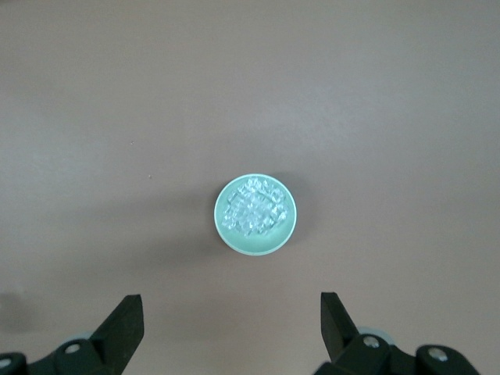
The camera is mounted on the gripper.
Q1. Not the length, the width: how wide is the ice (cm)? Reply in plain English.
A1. From the image, the width of the ice is estimated at 10.4 centimetres.

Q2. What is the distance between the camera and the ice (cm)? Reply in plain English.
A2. The depth at the ice is 51.8 centimetres.

